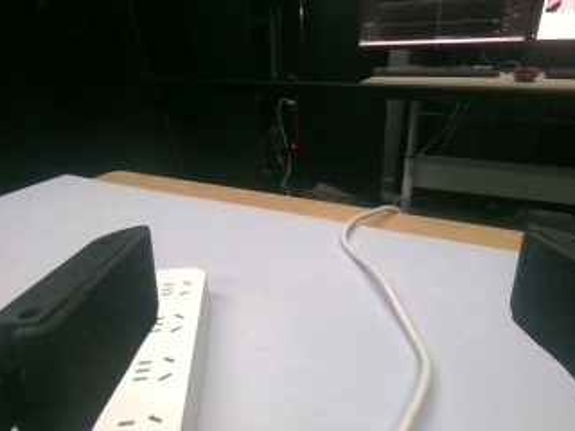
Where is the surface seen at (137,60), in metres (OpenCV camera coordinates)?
(-0.588, -0.611, 1.531)

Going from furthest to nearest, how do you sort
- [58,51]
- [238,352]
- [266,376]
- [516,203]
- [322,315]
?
1. [516,203]
2. [58,51]
3. [322,315]
4. [238,352]
5. [266,376]

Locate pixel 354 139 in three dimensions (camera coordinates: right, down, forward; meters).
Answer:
(0.380, -0.429, 2.194)

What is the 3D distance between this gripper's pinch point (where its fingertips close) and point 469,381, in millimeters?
209

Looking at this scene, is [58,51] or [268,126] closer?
[58,51]

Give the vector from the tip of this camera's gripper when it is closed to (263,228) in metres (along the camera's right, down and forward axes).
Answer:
(-0.039, 0.010, 0.366)

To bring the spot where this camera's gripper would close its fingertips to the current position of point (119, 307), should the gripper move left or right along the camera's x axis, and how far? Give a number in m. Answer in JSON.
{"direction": "left", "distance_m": 0.042}

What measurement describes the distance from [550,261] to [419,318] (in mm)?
255

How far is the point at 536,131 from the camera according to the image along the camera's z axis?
186.6cm

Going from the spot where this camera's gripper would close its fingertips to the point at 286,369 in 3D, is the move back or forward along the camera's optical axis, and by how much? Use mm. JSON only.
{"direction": "forward", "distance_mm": 161}

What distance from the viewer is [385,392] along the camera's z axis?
0.25 meters

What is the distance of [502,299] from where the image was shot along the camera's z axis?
338 millimetres

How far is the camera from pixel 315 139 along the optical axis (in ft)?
7.66

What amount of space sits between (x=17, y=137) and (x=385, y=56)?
1.46 meters

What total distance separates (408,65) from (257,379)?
174.4cm

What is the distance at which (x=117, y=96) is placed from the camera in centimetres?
152.9

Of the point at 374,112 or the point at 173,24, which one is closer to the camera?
the point at 173,24

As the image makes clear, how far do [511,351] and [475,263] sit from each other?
0.13m

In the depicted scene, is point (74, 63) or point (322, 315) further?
point (74, 63)

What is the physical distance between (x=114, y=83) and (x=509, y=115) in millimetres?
1804

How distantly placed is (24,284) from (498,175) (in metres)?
1.83

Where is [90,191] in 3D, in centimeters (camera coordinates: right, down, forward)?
(-31.1, -3.8, 61.9)

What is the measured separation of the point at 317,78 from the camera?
2207mm

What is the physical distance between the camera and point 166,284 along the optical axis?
0.32 meters

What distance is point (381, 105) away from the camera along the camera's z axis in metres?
2.04

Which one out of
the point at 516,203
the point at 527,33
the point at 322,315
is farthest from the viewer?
the point at 516,203

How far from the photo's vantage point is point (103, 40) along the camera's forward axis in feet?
4.79
